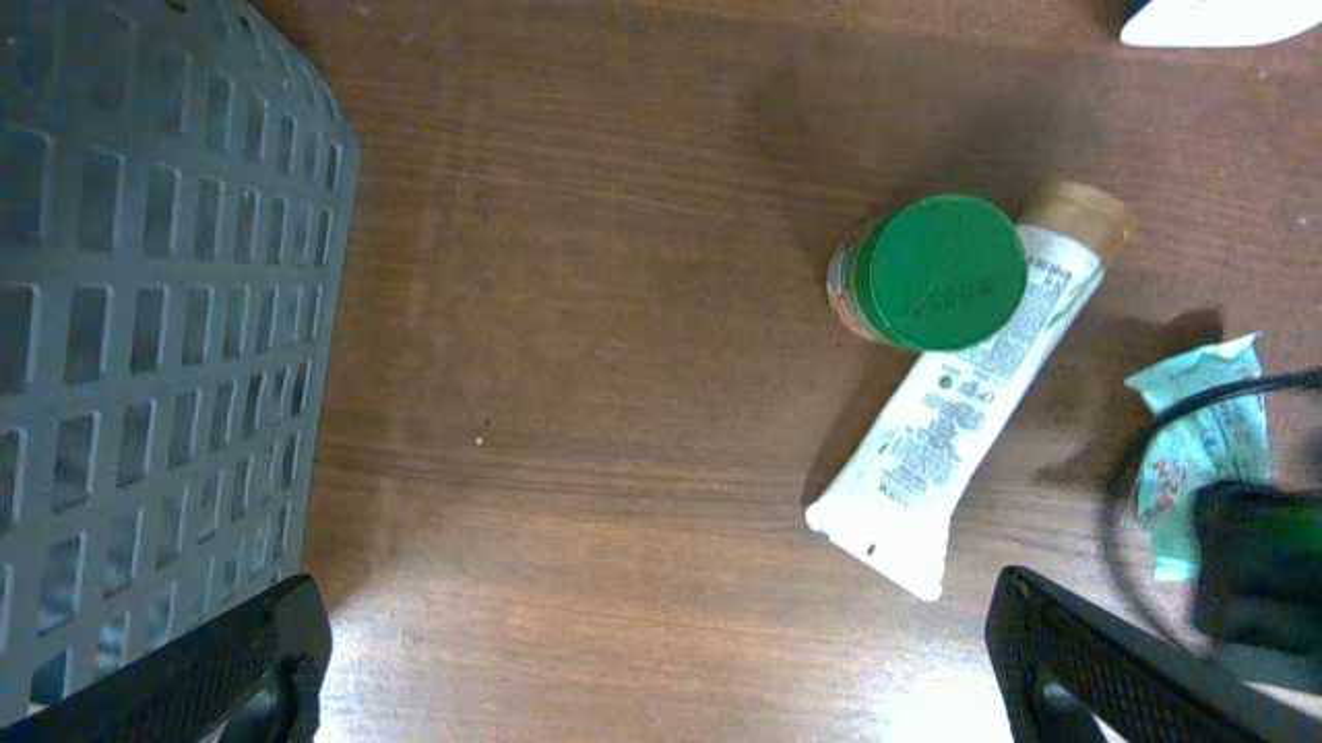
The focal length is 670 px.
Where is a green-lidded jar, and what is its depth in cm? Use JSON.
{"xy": [930, 269], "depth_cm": 27.7}
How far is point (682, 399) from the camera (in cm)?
36.9
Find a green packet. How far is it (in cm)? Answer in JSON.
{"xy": [1209, 446], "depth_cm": 32.3}
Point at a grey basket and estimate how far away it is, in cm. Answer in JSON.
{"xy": [180, 145], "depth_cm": 20.2}
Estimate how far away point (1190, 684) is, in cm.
6.6
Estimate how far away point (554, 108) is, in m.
0.354
